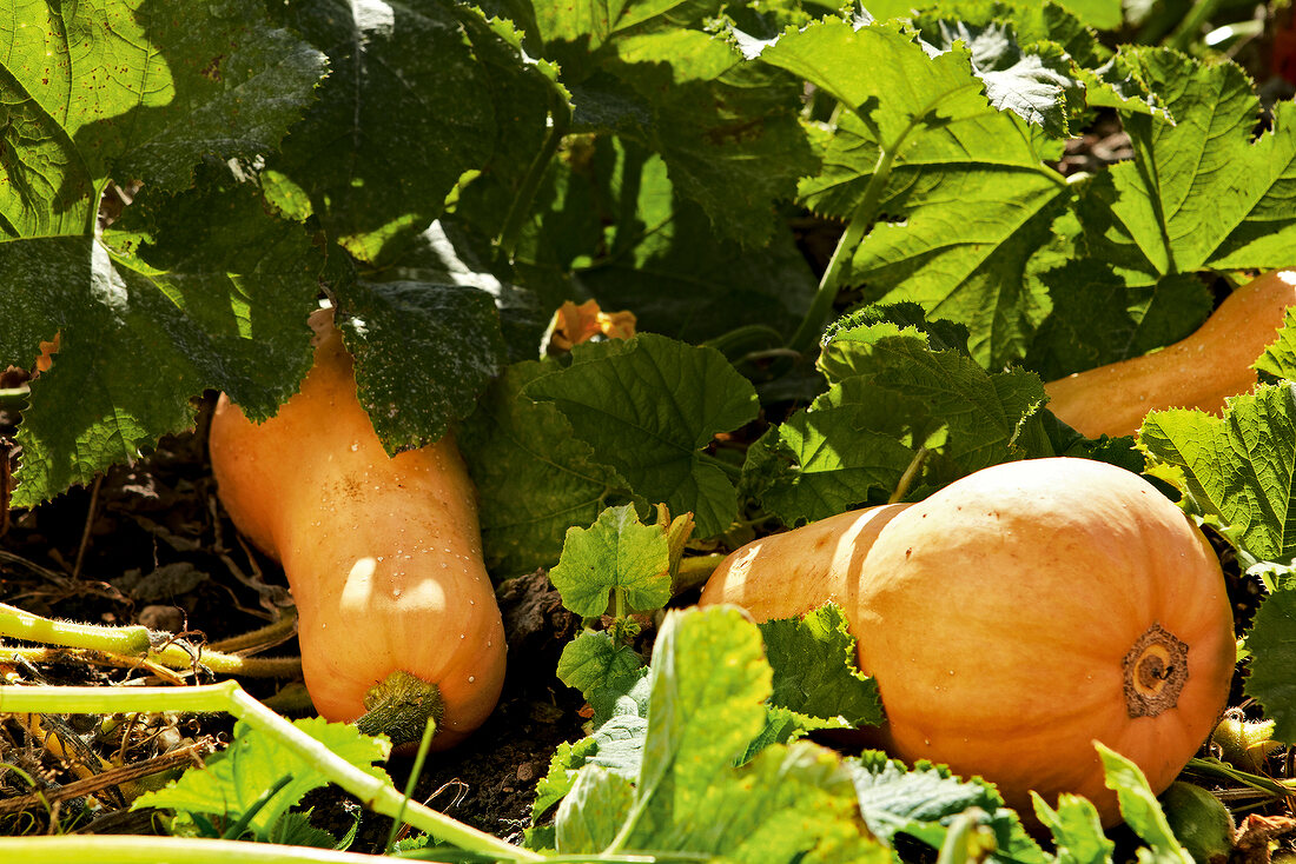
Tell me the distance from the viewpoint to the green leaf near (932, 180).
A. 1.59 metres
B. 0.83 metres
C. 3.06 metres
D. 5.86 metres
B
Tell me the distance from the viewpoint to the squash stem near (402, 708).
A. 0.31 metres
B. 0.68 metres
B
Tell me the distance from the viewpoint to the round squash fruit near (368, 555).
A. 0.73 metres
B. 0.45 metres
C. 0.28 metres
A
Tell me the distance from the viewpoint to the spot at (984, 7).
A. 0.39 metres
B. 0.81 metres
B
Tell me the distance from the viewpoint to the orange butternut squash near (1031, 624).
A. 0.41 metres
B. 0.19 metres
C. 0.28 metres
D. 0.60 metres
D
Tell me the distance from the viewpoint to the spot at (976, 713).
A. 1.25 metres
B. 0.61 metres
B
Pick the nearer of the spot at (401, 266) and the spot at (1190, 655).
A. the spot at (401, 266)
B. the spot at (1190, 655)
B
